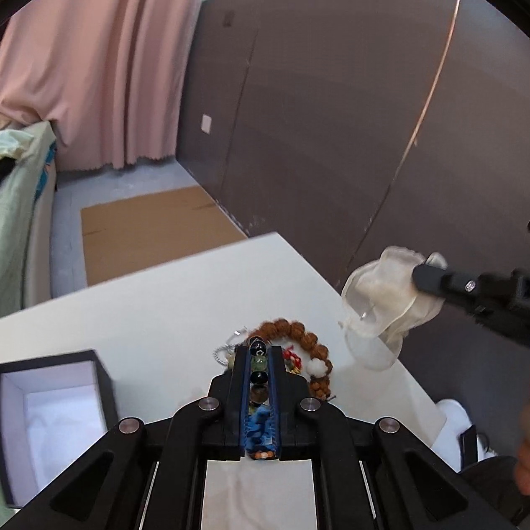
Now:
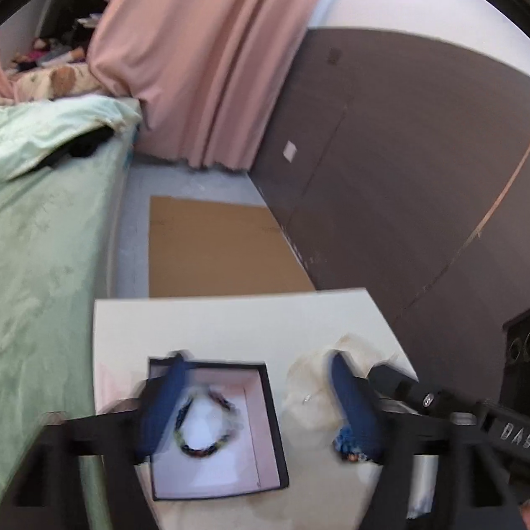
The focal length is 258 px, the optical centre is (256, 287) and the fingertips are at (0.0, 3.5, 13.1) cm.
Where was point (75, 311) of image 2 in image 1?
out of view
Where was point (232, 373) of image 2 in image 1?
[69, 369]
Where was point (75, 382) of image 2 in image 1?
out of view
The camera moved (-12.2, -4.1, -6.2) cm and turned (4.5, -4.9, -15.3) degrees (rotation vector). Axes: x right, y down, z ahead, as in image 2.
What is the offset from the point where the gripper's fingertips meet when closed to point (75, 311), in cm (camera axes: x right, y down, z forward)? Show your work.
Match in image 1: out of view, so can't triangulate
Depth by eye ≈ 25.0 cm
Right of the camera ≈ -21.5 cm
Down from the camera ≈ 2.9 cm
From the fingertips = (right, down, depth) - fingertips = (-21.5, 2.9, 25.0) - (0.0, 3.5, 13.1) = (-21.5, -0.6, 11.9) cm
Between the fingers? no
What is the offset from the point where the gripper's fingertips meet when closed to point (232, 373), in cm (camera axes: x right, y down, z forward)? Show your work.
Match in image 1: (69, 369)
Lens distortion: too large to triangulate
Depth by eye ≈ 22.6 cm
Right of the camera ≈ -2.2 cm
Down from the camera ≈ 7.9 cm
From the fingertips = (right, down, depth) - fingertips = (-2.2, 7.9, 22.6) - (0.0, 3.5, 13.1) = (-2.2, 4.4, 9.5) cm
Between the fingers? no
